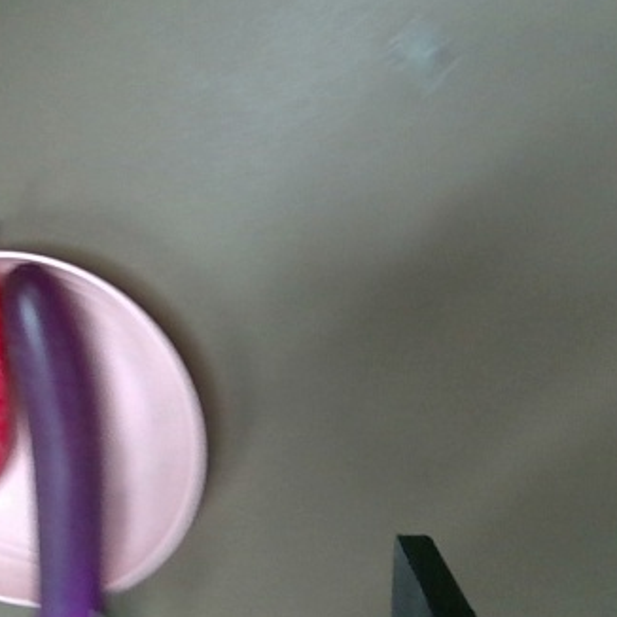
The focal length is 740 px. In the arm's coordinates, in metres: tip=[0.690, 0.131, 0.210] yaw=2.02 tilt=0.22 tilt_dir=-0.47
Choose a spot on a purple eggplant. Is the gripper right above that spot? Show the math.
Purple eggplant: at (46, 356)
Where the gripper would land: (280, 300)
Error right in the picture ≈ -0.108 m
Error up in the picture ≈ -0.020 m
Picture right, in the arm's axes = (cos(yaw), sin(yaw)) = (cos(2.02), sin(2.02)) = (-0.434, 0.901)
Picture up, in the arm's axes = (-sin(yaw), cos(yaw)) = (-0.901, -0.434)
Move = error right × picture right + error up × picture up = -0.108 × (-0.434, 0.901) + (-0.020) × (-0.901, -0.434) = (0.065, -0.089) m
Goal = tip + move = (0.690, 0.131) + (0.065, -0.089) = (0.755, 0.042) m
Length of the move = √(0.065² + (-0.089)²) = 0.110 m
Lined up (within 0.02 m)? 0.110 ≥ 0.02, so no
